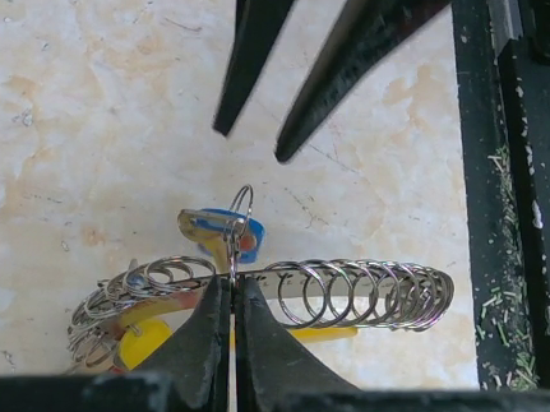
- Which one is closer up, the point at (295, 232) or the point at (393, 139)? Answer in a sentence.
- It's the point at (295, 232).
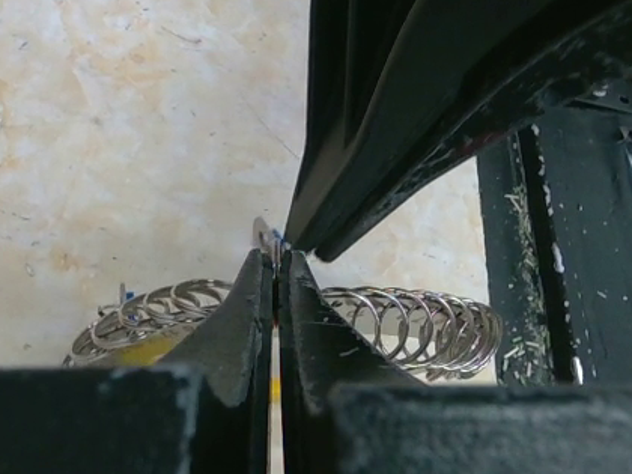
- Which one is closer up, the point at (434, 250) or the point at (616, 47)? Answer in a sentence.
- It's the point at (616, 47).
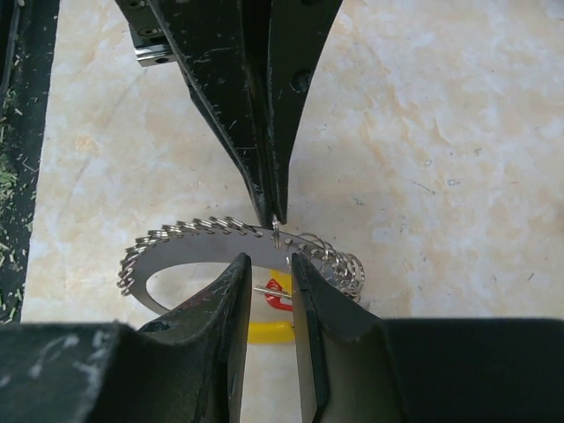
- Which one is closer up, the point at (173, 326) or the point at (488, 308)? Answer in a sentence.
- It's the point at (173, 326).
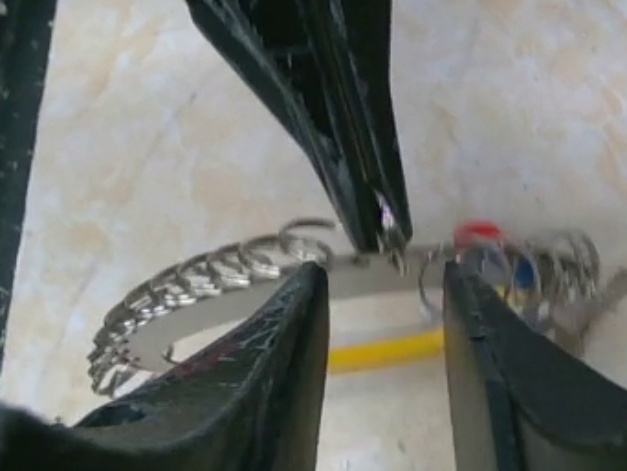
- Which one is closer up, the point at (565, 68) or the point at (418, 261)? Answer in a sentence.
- It's the point at (418, 261).
